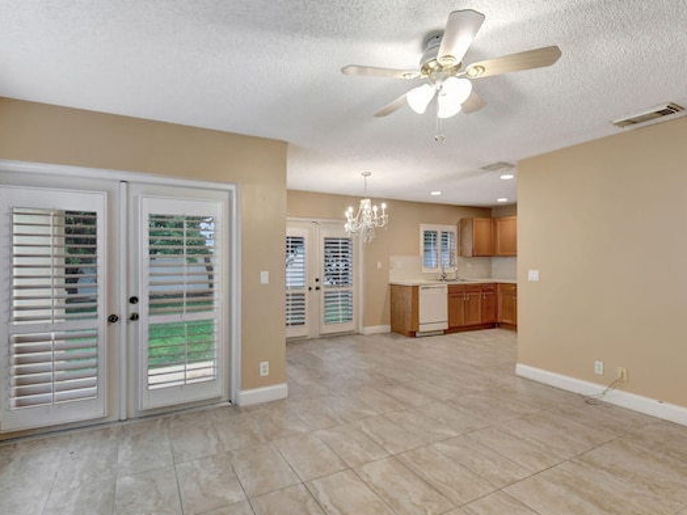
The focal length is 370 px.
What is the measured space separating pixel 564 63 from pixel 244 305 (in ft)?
9.85

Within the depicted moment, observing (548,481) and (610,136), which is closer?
(548,481)

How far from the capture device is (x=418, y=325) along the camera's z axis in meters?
6.39

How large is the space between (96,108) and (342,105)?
6.24ft

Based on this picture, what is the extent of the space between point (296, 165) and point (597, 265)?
3394mm

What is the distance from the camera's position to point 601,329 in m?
3.66

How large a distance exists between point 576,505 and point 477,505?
1.77 ft

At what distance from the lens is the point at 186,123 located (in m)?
3.13

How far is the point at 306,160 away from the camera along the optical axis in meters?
4.29

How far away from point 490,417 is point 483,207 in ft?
19.4

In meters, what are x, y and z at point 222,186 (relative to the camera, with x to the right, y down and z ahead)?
(-1.13, -0.66, 3.38)

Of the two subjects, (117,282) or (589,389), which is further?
(589,389)

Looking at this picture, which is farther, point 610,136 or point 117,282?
point 610,136

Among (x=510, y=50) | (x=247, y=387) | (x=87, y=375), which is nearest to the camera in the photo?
(x=510, y=50)

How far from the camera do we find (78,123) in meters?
2.77

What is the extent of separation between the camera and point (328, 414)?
3.21m

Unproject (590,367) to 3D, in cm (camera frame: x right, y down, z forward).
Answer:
(245, 109, 373)

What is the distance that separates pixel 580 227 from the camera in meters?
3.82

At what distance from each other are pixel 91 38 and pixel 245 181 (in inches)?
63.5

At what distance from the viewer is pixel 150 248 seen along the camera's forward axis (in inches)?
121

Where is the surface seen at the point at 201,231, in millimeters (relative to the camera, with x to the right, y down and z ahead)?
(-1285, -236, 3263)

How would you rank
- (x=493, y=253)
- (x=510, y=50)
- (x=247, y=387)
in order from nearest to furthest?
(x=510, y=50), (x=247, y=387), (x=493, y=253)

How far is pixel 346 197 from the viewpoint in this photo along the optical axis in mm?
6558
